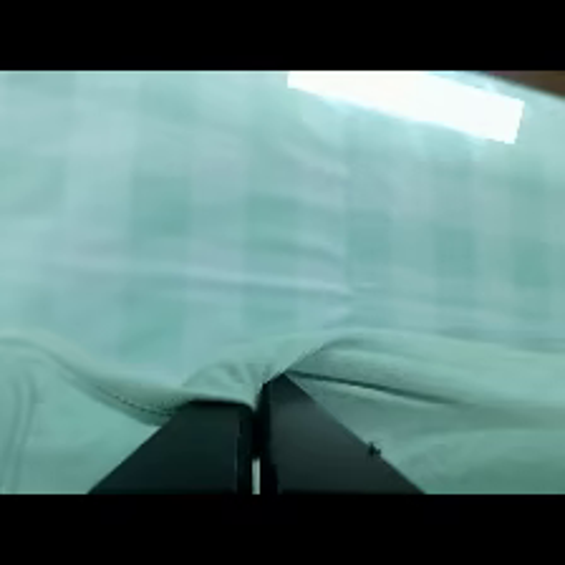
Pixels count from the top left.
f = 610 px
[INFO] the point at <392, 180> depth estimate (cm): 43.9
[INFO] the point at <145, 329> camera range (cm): 35.0
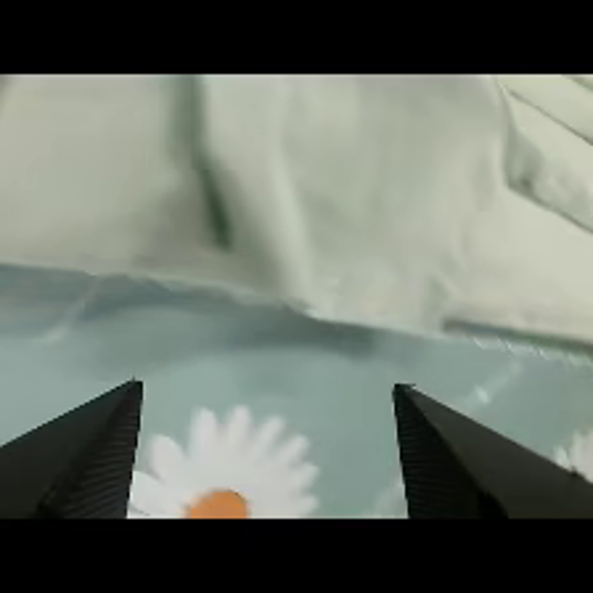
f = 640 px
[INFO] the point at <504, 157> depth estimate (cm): 34.4
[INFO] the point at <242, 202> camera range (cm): 26.8
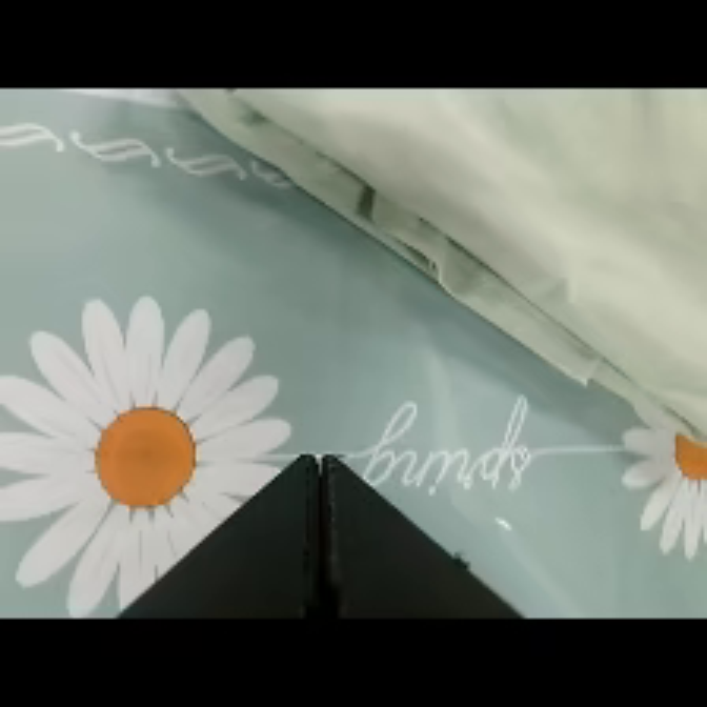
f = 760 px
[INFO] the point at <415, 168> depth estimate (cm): 33.3
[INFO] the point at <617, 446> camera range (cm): 39.5
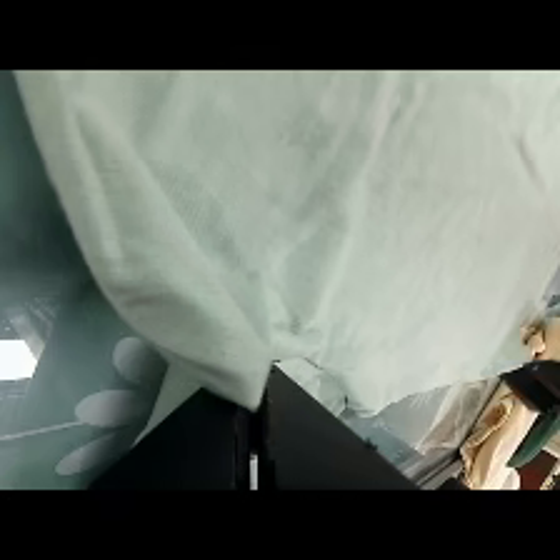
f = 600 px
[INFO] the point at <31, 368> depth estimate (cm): 15.7
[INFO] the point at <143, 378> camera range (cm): 19.4
